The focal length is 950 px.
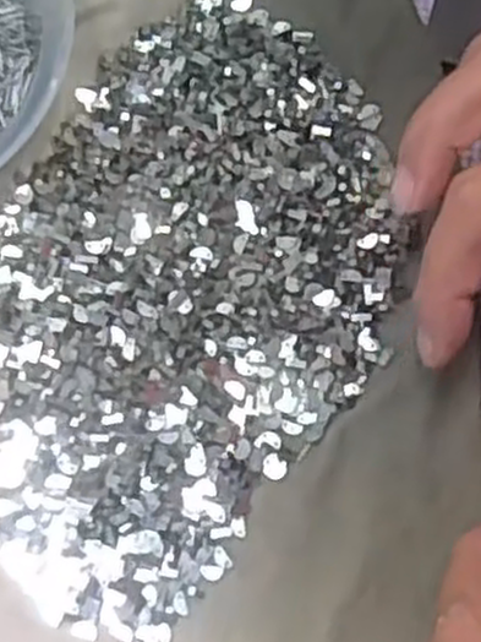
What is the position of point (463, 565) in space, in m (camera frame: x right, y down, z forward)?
(0.054, 0.059, 0.247)

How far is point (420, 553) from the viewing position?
280 millimetres

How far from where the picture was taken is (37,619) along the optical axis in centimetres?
26.6

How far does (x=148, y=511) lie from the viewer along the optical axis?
272 millimetres

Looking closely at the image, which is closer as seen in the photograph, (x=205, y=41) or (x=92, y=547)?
(x=92, y=547)

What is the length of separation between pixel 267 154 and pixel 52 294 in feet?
0.260

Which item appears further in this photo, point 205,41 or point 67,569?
point 205,41

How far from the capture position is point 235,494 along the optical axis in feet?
0.916

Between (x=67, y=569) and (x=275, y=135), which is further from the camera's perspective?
(x=275, y=135)

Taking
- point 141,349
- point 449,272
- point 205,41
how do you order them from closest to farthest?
1. point 449,272
2. point 141,349
3. point 205,41

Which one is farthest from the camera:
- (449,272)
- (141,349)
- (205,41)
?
(205,41)

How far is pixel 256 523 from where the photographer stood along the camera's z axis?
0.280 metres

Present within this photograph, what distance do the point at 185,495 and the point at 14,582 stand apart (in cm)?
5.4

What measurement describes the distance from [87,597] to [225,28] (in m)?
0.184

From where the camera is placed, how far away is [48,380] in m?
0.278

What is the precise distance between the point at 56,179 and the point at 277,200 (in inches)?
2.76

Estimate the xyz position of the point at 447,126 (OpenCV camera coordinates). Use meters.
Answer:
(0.052, -0.050, 0.248)

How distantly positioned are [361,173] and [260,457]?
9.5 centimetres

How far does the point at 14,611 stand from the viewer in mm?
266

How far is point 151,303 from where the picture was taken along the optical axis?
281 millimetres

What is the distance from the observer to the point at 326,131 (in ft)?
0.991

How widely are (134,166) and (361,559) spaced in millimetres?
133

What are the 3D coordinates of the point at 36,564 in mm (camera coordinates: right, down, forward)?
(-58, 69, 269)
